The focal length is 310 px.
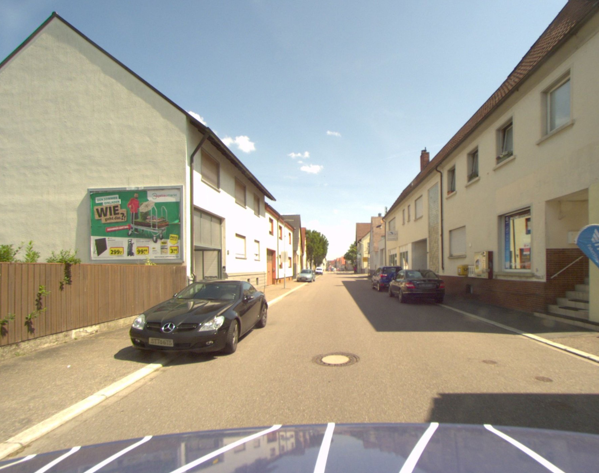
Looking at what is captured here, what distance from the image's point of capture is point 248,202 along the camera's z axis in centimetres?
1993

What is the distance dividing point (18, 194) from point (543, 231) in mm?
18440

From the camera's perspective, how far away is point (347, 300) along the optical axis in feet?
46.9

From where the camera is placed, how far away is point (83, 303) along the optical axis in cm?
706

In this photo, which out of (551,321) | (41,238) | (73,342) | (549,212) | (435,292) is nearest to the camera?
(73,342)

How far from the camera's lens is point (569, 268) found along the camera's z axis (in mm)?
7631

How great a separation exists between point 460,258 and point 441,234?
2963 mm

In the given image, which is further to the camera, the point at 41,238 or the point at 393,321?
the point at 41,238

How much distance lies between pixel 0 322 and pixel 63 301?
119 cm

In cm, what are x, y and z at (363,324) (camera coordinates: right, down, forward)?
(187, 252, 834)

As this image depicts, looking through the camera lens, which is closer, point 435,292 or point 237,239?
point 435,292

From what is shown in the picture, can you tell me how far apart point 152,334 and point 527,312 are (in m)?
9.89

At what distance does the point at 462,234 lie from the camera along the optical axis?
13.6m

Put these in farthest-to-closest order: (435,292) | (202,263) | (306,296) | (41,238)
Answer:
(306,296) > (202,263) > (41,238) > (435,292)

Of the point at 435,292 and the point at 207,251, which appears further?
the point at 207,251

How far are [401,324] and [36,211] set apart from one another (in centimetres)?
1416

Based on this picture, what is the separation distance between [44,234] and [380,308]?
1330 cm

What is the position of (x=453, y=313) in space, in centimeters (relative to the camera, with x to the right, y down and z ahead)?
(549, 272, 1006)

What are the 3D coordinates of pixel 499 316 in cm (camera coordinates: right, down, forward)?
(634, 249, 875)

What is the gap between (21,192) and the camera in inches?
524

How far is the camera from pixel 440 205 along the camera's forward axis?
16.3 metres

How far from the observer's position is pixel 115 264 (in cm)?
1218

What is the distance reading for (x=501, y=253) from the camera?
33.3 ft
